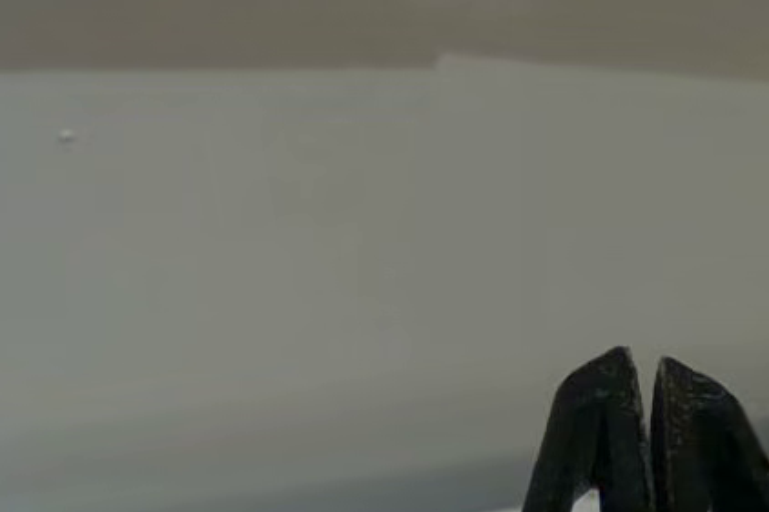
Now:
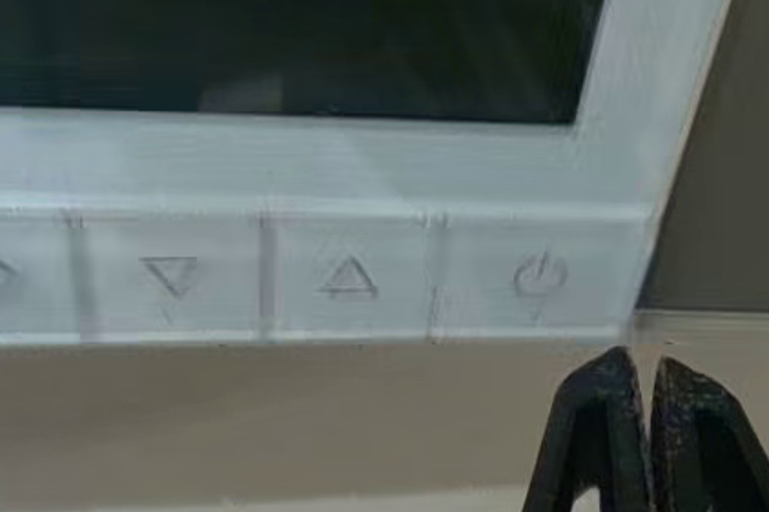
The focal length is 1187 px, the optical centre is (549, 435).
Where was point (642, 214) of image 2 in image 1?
out of view
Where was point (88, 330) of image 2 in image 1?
out of view
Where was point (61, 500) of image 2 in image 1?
[14, 59]
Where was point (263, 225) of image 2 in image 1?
out of view
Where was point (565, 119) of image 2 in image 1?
out of view
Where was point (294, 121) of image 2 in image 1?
out of view
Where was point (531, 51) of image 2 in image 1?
out of view
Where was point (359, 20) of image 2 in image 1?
out of view
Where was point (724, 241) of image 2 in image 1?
out of view
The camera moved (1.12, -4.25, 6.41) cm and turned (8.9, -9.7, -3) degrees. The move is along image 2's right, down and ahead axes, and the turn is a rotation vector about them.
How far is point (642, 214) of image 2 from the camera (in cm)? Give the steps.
Same point in image 1: out of view, so can't triangulate
Depth ≈ 11.8 cm
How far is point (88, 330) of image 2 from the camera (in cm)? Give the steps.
Same point in image 1: out of view, so can't triangulate
Depth ≈ 11.2 cm
